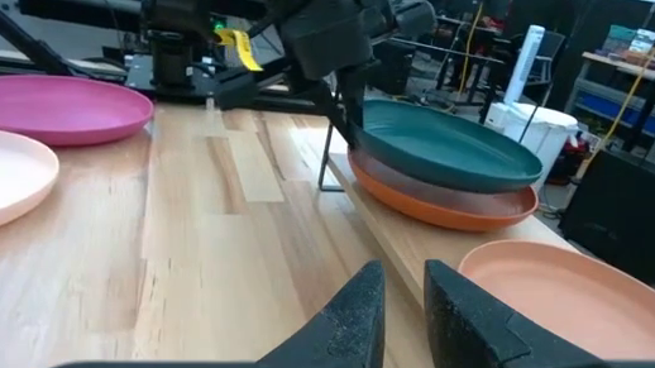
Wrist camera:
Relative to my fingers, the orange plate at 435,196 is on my right.
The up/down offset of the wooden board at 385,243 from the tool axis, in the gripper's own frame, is 93mm down.
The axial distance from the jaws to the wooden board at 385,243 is 210mm.
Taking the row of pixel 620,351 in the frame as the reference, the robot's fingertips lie above it.
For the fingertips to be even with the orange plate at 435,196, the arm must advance 242mm.
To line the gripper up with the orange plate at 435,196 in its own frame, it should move 48mm to the right and 63mm down.
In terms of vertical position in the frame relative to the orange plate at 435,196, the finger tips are further down.
